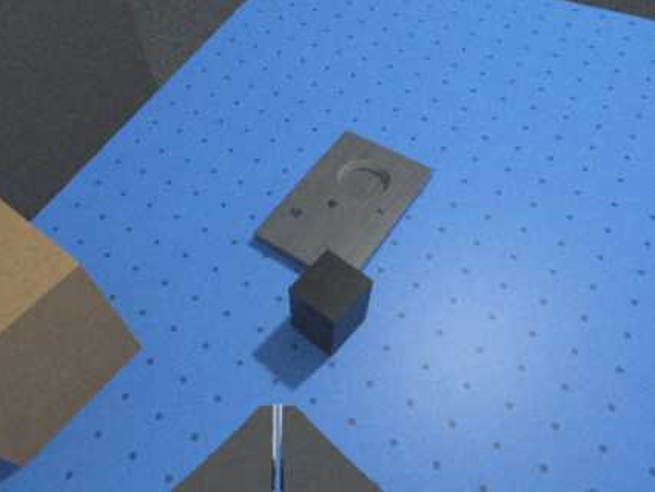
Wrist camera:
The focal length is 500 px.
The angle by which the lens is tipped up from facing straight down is 34 degrees.
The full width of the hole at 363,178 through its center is 3.7 cm.
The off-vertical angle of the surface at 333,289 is 90 degrees.
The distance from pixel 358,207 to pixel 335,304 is 10.3 cm.
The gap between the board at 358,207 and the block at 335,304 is 0.5 cm.
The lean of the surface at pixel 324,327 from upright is 0 degrees.
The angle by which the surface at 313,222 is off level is 0 degrees.
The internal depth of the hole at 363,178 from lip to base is 0.9 cm.
